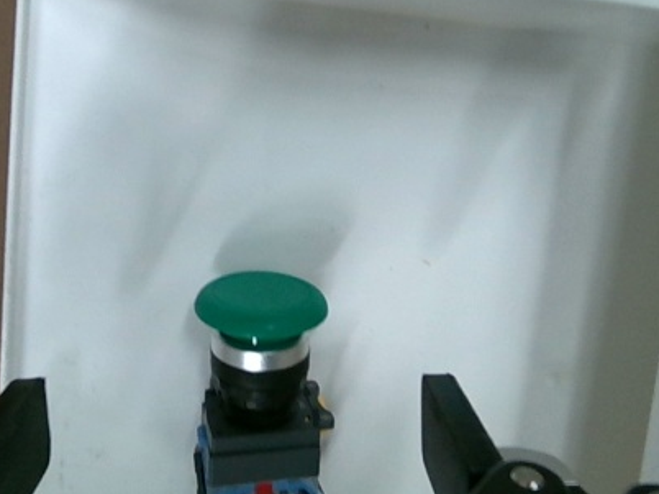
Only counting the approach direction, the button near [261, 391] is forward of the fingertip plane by 0.9 centimeters.
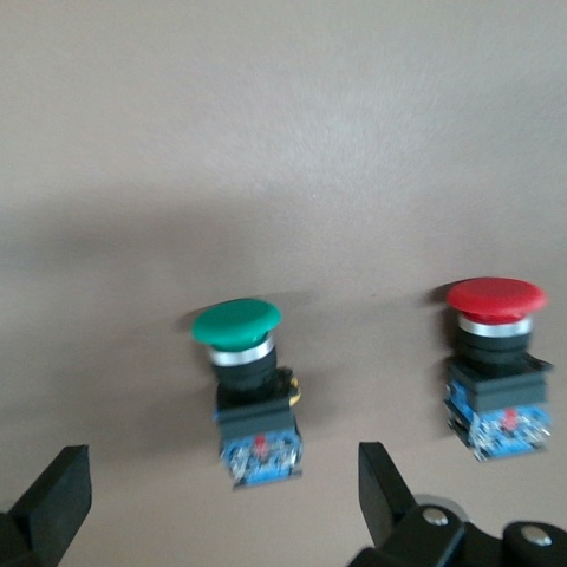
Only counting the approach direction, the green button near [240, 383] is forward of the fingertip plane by 2.8 centimeters.
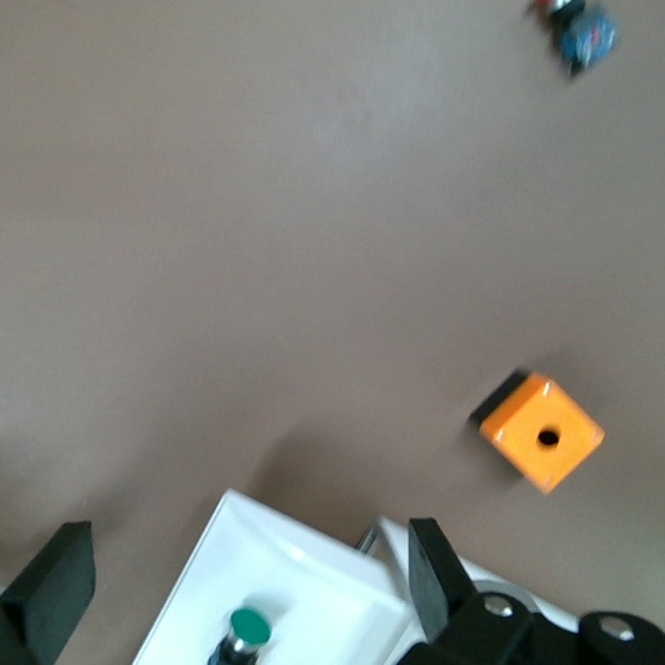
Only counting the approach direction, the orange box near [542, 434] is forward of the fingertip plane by 32.2 centimeters.
